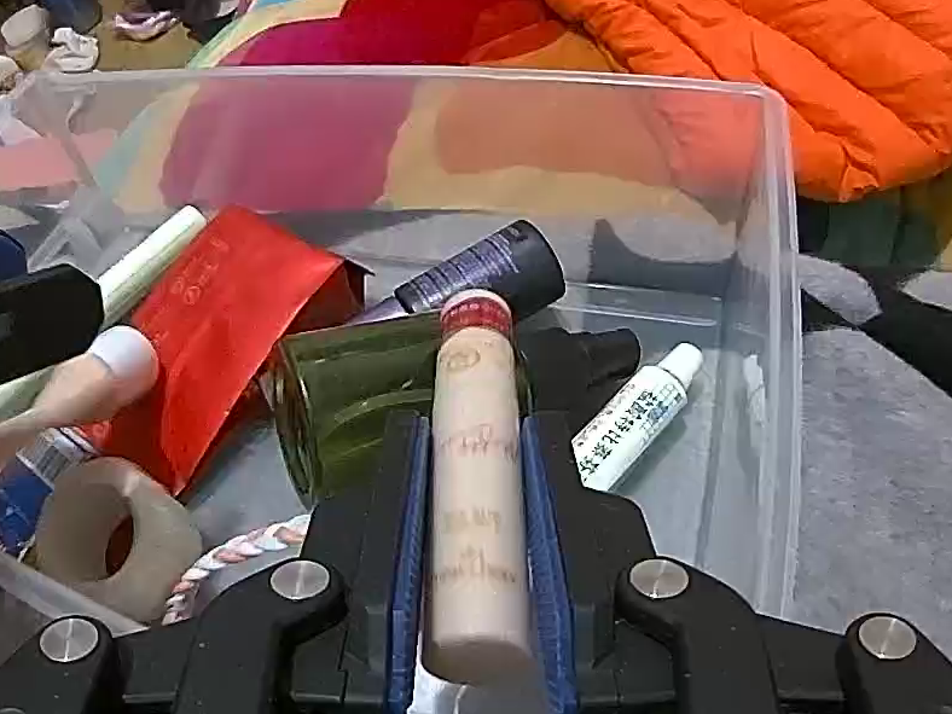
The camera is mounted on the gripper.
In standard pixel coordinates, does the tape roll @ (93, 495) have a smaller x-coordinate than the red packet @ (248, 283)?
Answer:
yes
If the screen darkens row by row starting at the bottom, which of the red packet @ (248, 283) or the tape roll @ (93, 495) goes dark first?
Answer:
the tape roll
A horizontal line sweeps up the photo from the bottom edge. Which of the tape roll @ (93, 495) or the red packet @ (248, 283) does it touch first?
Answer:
the tape roll
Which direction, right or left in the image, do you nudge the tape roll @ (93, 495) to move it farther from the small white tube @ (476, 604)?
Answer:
left
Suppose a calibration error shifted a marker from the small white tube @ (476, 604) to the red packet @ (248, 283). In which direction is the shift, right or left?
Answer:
left
